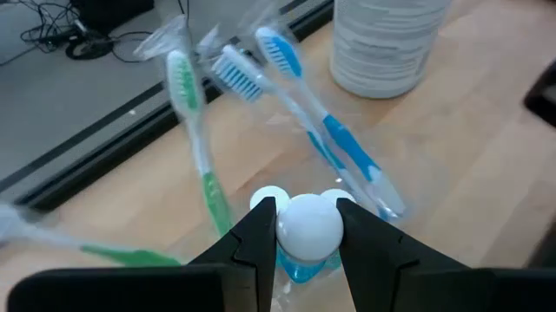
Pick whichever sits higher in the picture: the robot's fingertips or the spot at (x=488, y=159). The spot at (x=488, y=159)
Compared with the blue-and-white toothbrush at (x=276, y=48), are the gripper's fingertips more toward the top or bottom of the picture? Bottom
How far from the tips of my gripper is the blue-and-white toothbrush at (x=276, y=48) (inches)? About 3.1 inches
